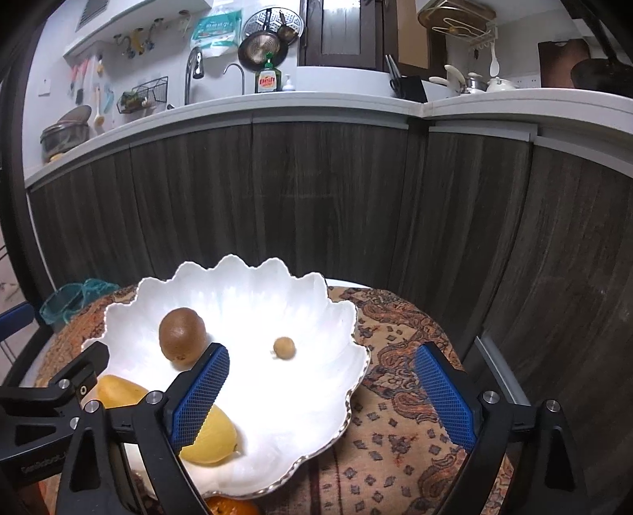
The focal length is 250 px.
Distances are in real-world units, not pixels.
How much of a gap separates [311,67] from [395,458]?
128.5 cm

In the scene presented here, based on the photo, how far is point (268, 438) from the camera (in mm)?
168

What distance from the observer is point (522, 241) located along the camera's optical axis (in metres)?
0.262

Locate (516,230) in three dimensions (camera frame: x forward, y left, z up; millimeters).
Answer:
(272, -284, 44)

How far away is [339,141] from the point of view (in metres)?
0.578

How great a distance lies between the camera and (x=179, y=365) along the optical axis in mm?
225

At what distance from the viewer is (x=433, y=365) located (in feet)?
0.277

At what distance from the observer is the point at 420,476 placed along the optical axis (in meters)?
0.130

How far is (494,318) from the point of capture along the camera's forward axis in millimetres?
320

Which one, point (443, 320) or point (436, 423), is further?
point (443, 320)

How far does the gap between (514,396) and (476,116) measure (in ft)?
1.506

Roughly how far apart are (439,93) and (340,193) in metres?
0.818

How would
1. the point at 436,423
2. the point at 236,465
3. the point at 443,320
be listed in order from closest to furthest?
the point at 236,465
the point at 436,423
the point at 443,320

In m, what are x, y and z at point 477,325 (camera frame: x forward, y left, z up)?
(0.361, -0.280, -0.114)

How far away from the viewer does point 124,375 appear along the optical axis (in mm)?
182

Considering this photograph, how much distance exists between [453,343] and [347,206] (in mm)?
427

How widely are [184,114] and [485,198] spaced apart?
697 mm

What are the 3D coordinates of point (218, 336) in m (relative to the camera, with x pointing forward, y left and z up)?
(0.269, 0.116, -0.092)

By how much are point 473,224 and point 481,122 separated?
0.618 ft

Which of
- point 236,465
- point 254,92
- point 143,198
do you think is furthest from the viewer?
point 254,92

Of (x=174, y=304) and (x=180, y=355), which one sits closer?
(x=180, y=355)

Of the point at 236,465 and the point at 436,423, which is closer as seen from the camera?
the point at 236,465

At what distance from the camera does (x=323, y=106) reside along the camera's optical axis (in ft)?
1.751
